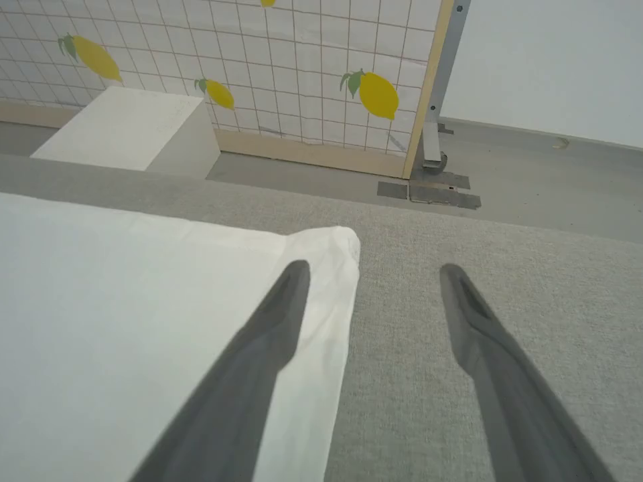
**Taking depth into account, what's the distance between point <66, 455> and point <306, 188>? Answer in cm.**
67.7 centimetres.

**Point <66, 455> or the white box seen at <128, 130>, which one's closer?**
Point <66, 455>.

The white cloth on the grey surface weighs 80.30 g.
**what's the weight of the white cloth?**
The white cloth weighs 80.30 g.

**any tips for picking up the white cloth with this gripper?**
Pinch it gently at the raised corner and lift slowly so it doesn't slip out or drag.

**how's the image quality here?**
Evenly lit, slightly soft and hazy

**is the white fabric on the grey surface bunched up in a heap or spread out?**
It's spread out mostly flat, with some slight wrinkling near its corner.

